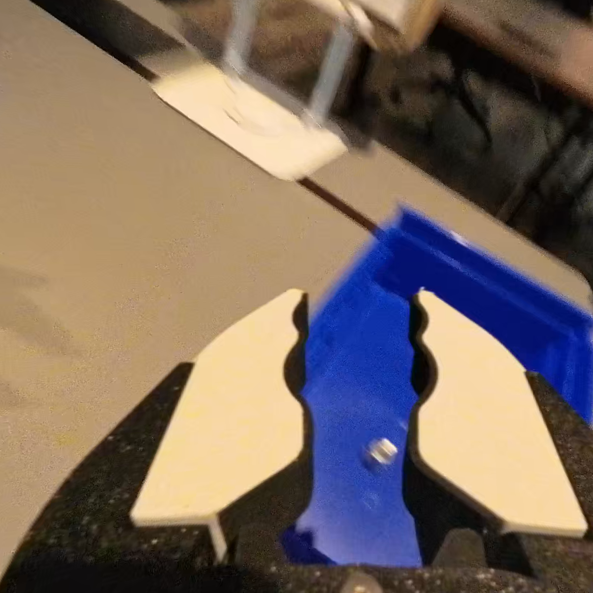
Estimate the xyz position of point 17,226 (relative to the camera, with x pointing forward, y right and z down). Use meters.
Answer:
(0.417, -0.247, -0.061)

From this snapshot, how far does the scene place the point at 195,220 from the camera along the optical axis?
1.506 feet

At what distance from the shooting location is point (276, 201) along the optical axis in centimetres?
50.0

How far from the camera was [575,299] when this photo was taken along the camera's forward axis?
1.601 feet

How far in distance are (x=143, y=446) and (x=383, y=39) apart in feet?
1.70

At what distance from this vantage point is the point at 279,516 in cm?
7.3

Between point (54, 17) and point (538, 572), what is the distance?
2.697ft

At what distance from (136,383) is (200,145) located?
324 mm

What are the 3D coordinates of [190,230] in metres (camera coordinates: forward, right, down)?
(0.449, -0.105, -0.067)

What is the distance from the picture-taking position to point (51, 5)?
66.6cm

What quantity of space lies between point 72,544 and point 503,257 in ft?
1.84

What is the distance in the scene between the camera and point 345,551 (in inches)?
11.07

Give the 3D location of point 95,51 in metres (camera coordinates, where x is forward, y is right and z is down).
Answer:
(0.616, -0.260, -0.329)

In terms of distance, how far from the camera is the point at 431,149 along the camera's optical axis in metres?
2.16

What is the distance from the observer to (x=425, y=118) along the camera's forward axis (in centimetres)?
234.7

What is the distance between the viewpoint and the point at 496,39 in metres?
1.31
